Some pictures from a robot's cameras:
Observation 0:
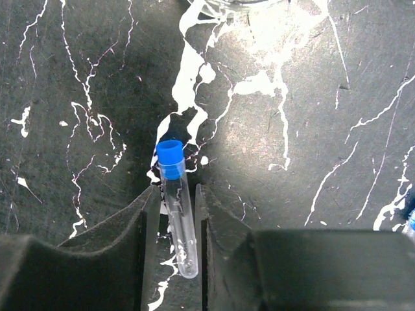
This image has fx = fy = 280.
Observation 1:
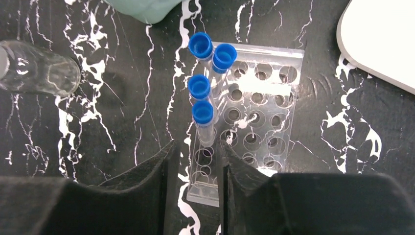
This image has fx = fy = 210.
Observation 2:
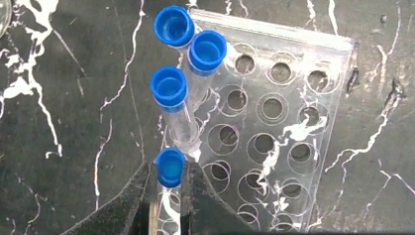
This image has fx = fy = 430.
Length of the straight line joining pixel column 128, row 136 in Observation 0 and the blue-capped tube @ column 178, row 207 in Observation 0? 4.6cm or so.
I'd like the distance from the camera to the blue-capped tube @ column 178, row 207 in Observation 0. It's roughly 15.1cm from the lens.
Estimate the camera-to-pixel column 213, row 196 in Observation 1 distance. About 21.0cm from the camera.
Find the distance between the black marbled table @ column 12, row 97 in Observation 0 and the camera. Maybe 12.8cm.
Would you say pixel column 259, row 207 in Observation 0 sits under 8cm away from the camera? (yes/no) No.
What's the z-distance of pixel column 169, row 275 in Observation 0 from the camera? It's about 17.5cm away.
